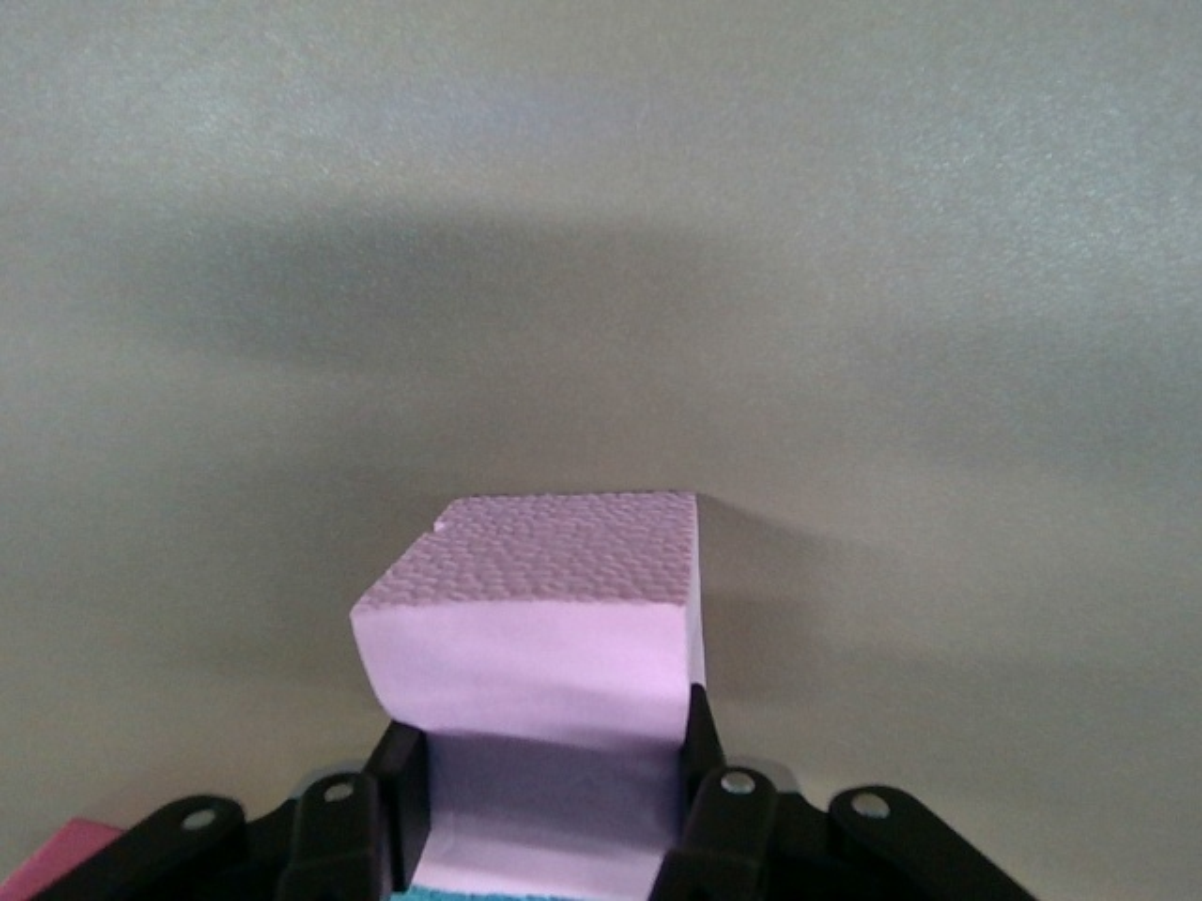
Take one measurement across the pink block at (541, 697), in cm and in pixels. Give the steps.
Real size ~ 5.5 cm
Edge pixels: (382, 702), (688, 693)
Apparent size = sqrt((688 - 382)**2 + (702 - 693)**2) = 306 px
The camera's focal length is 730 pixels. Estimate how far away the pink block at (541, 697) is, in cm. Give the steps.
Distance = focal length * real size / apparent size = 730 * 5.5 / 306 = 13.1 cm
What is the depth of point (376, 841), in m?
0.099
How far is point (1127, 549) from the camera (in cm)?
16.1
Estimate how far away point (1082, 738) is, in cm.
17.5
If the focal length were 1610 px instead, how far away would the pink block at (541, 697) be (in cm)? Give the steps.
Distance = focal length * real size / apparent size = 1610 * 5.5 / 306 = 28.9 cm
